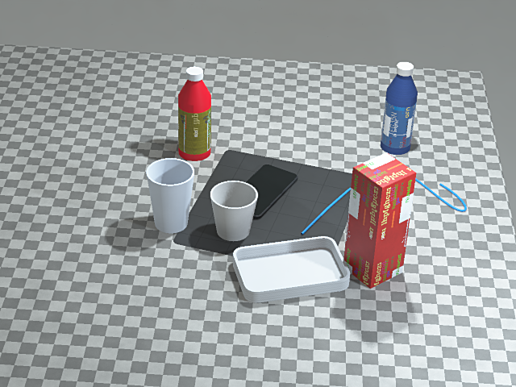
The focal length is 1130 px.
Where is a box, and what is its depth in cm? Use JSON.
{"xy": [378, 219], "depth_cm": 175.6}
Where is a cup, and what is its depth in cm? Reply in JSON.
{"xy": [233, 209], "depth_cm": 187.4}
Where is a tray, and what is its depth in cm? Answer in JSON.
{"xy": [290, 269], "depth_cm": 186.8}
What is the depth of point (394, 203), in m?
1.762
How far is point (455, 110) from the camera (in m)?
2.297
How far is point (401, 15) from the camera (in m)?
4.274
